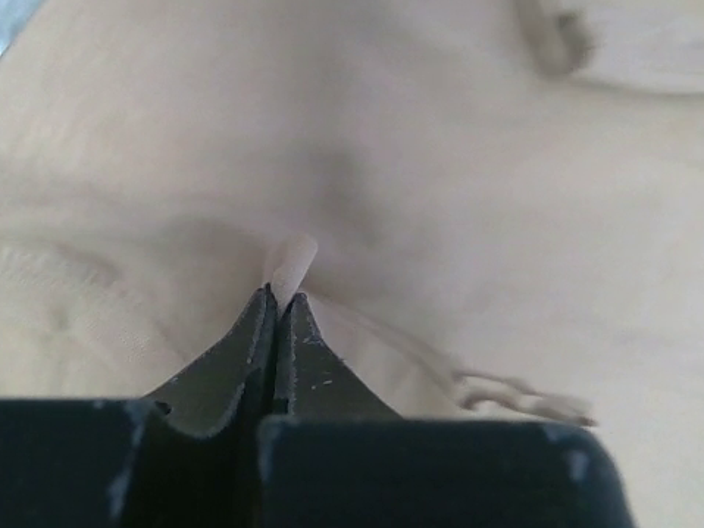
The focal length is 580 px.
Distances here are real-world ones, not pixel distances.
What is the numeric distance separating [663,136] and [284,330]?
156 millimetres

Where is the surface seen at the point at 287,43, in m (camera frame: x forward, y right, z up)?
(0.151, -0.017, 0.059)

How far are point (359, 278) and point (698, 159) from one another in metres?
0.129

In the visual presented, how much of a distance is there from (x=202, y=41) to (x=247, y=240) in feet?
0.182

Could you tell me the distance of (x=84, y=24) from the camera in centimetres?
13.3

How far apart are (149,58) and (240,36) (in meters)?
0.024

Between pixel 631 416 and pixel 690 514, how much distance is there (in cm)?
7.0

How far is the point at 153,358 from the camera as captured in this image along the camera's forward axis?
0.167 m

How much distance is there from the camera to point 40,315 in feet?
0.498

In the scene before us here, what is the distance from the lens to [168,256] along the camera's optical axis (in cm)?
15.9

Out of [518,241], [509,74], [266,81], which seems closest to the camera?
[266,81]

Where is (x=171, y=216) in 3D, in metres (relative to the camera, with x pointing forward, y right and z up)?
(0.155, -0.050, 0.013)

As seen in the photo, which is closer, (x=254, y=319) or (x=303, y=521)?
(x=303, y=521)

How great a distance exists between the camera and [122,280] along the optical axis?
156 mm

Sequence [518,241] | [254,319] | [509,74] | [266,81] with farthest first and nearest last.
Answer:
[518,241]
[509,74]
[266,81]
[254,319]

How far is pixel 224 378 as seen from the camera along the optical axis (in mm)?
88

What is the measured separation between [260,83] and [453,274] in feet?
0.284

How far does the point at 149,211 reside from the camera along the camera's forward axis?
153mm

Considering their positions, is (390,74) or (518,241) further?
(518,241)

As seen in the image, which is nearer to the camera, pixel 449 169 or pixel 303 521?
pixel 303 521

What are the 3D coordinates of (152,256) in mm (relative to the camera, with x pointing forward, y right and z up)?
(157, -56, 2)

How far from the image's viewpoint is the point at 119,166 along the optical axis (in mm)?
147

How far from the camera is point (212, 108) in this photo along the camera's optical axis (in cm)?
15.0
